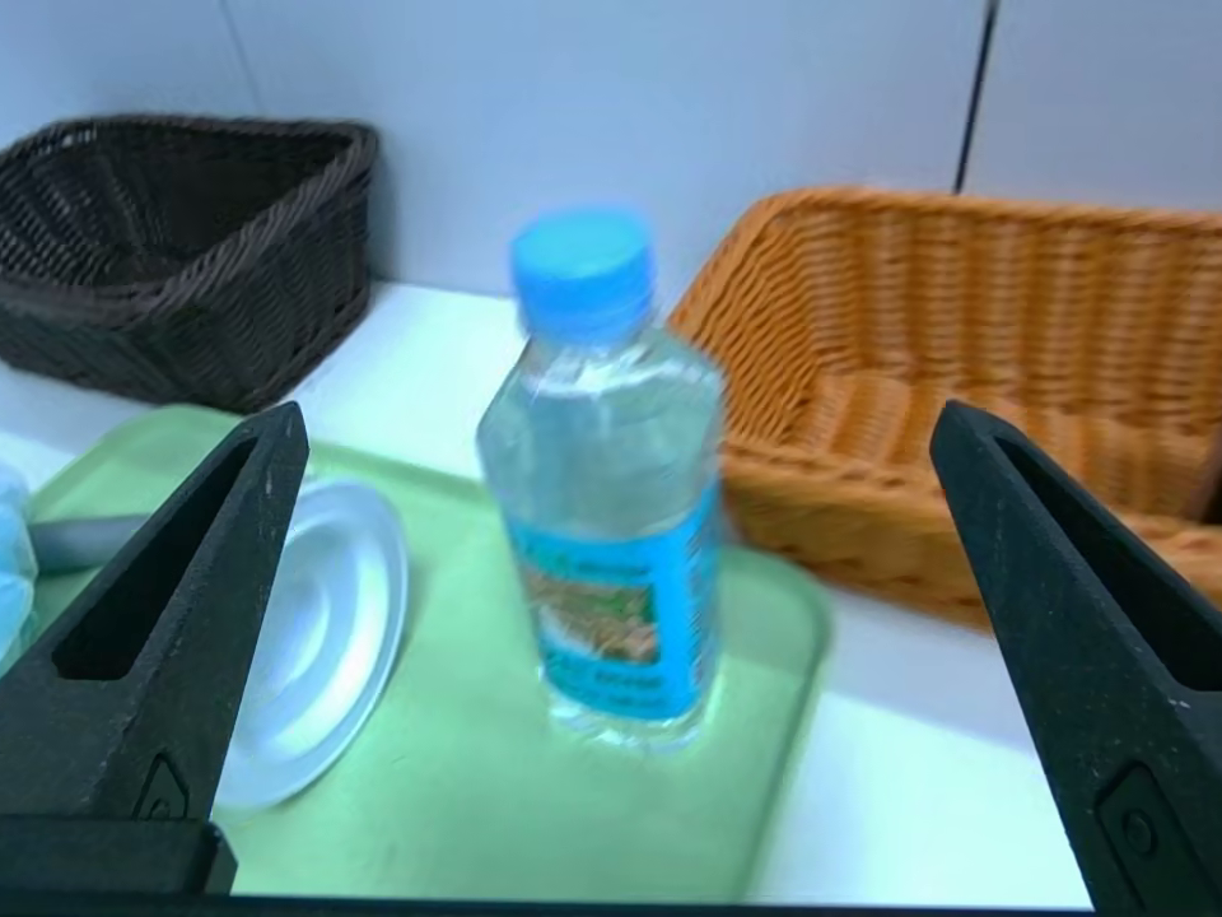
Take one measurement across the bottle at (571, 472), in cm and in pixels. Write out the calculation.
Real size ≈ 6.1 cm
Edges: (481, 470), (719, 477)
Apparent size = sqrt((719 - 481)^2 + (477 - 470)^2) = 238 px
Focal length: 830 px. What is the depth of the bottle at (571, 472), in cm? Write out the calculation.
Depth = focal length * real size / apparent size = 830 * 6.1 / 238 = 21.3 cm
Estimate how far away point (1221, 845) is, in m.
0.067
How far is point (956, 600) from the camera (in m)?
0.297
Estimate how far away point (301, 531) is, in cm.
25.2
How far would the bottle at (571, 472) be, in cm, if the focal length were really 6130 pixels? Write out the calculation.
Depth = focal length * real size / apparent size = 6130 * 6.1 / 238 = 157.1 cm
